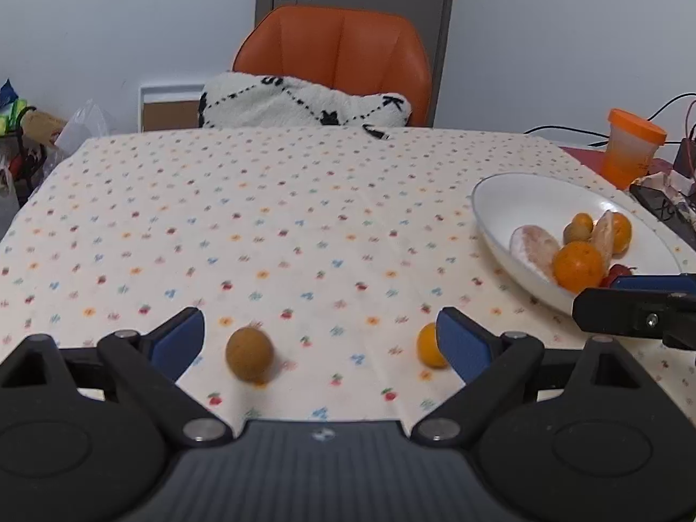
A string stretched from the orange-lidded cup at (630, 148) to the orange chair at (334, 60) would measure 72 cm.
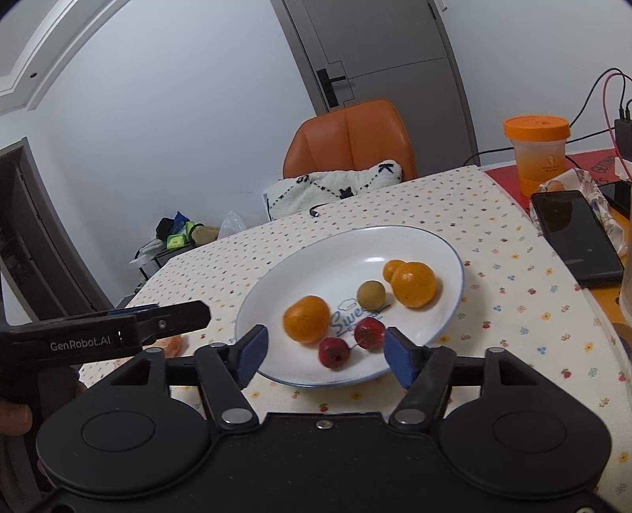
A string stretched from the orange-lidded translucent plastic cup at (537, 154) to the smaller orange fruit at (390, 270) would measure 26 cm.
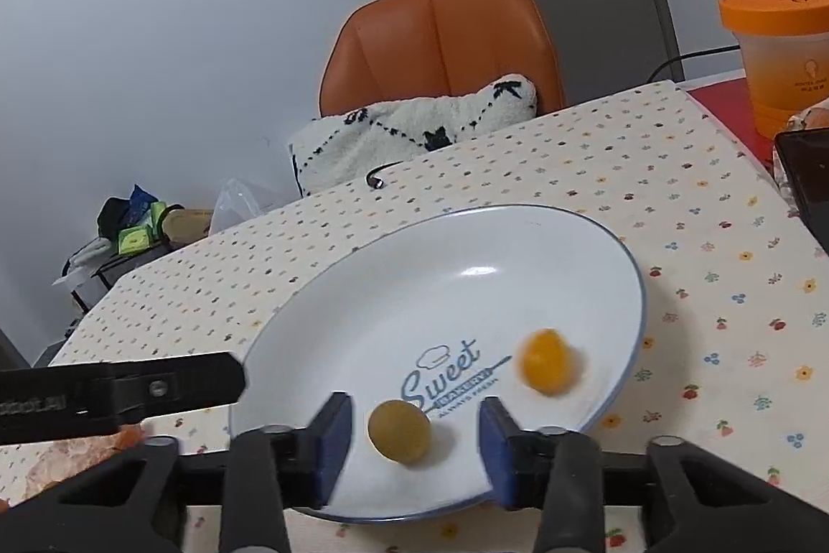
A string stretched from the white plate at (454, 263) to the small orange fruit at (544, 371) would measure 11 cm.
